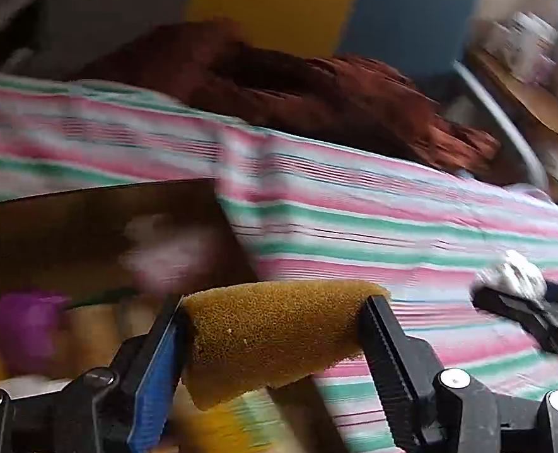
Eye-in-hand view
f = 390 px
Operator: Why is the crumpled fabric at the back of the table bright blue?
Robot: It is dark reddish-brown, not blue.
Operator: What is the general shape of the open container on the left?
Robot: Rectangular, like a box.
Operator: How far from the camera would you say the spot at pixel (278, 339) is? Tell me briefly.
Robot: Approximately 11.6 centimetres.
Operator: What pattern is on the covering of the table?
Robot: Pink, green and white stripes.
